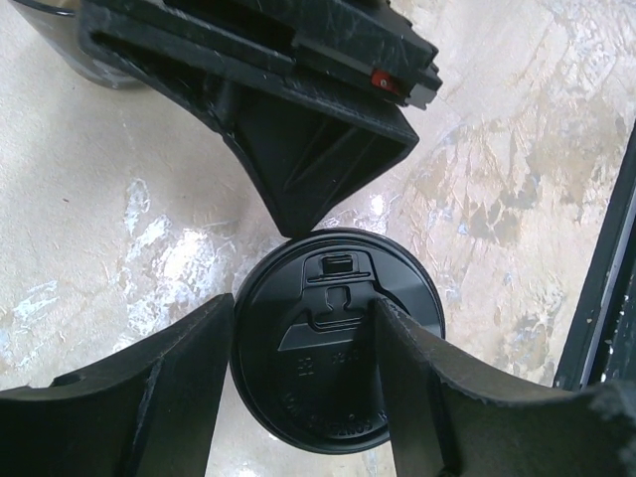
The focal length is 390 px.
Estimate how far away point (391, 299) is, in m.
0.15
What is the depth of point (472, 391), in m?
0.06
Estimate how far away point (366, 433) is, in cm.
15.0
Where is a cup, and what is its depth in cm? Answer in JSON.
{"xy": [52, 17], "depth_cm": 14.6}
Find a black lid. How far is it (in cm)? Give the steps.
Position in the image: (305, 375)
Endpoints: (275, 435), (383, 236)
Apparent size = sqrt((383 - 275)^2 + (435 - 236)^2) = 226 px
Actual size ≈ 8.7 cm
Distance = focal length * actual size / apparent size = 390 * 8.7 / 226 = 15.0 cm
